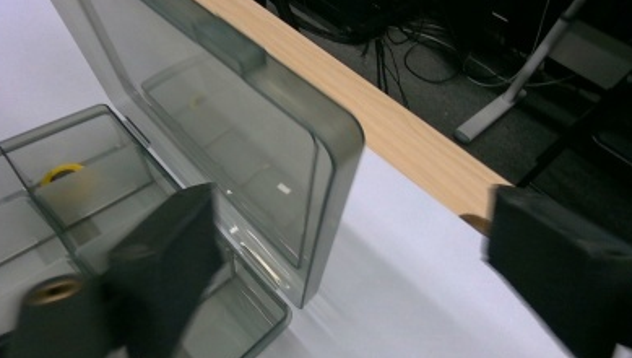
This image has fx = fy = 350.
<question>What depth does the camera see the spot at pixel (95,124) at?</question>
<answer>Depth: 25.0 cm.</answer>
<question>What's the distance between the spot at pixel (385,342) and the spot at pixel (510,207)?</question>
<answer>I get 16.6 cm.</answer>
<question>i need the depth for the spot at pixel (257,39)</question>
<answer>Maybe 43.1 cm.</answer>
<question>What is the distance between the spot at pixel (208,5) and the spot at pixel (143,147), measured point to point?</question>
<answer>30.7 cm</answer>
<question>The spot at pixel (454,21) — depth?</question>
<answer>About 163.1 cm from the camera.</answer>
<question>Work out which of the spot at pixel (208,5) and the spot at pixel (385,342) is closer to the camera.</question>
<answer>The spot at pixel (385,342) is closer.</answer>
<question>So which is further, the spot at pixel (510,207) or the spot at pixel (143,147)?</question>
<answer>The spot at pixel (143,147) is the more distant one.</answer>
<question>Compute the norm of the vector from the spot at pixel (257,39) to the spot at pixel (95,124).</question>
<answer>About 23.9 cm apart.</answer>
